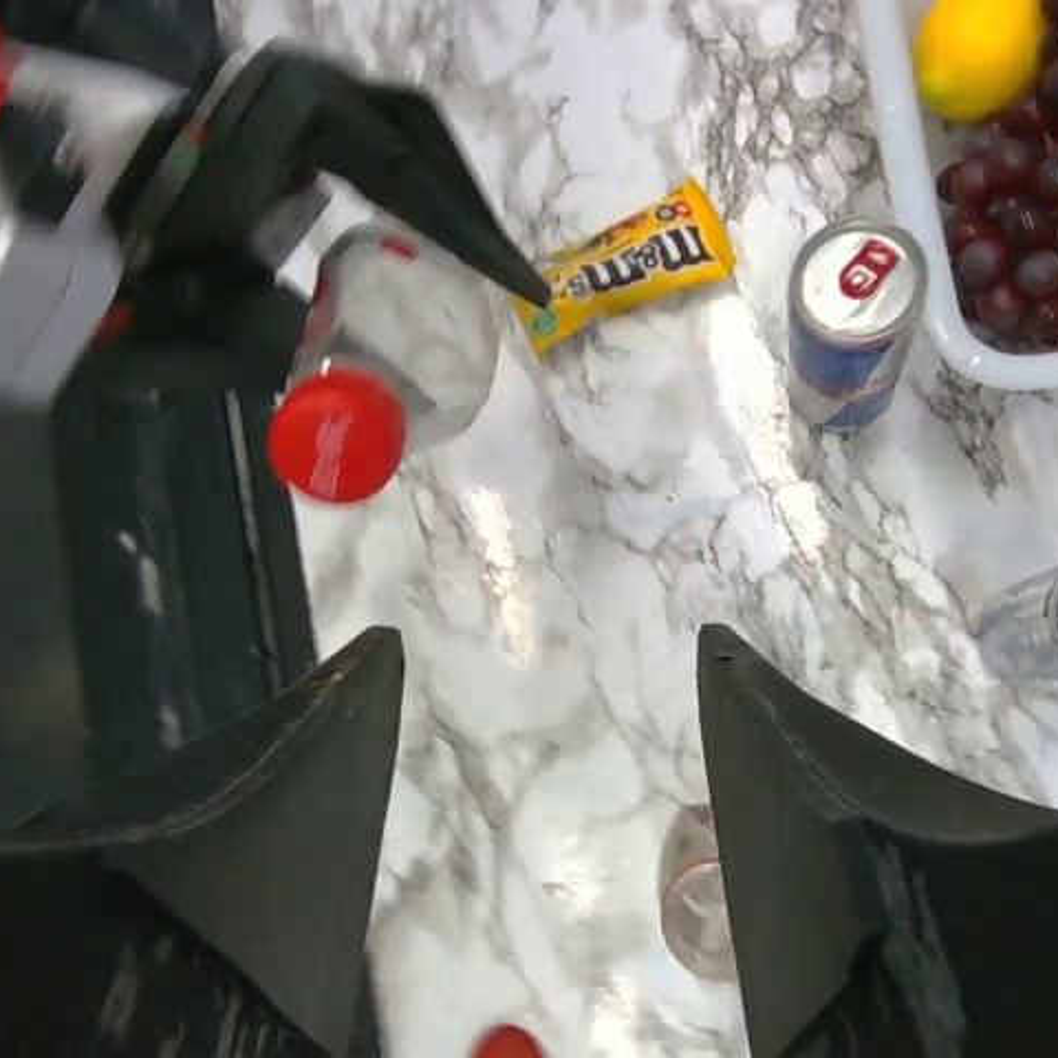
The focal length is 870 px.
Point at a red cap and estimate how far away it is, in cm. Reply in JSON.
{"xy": [340, 424], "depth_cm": 19.2}
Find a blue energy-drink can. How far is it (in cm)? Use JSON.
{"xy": [858, 274], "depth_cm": 33.3}
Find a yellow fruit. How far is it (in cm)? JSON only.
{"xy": [977, 45], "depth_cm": 40.6}
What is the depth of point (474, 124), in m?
0.54
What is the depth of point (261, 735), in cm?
9.8
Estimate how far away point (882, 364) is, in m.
0.36
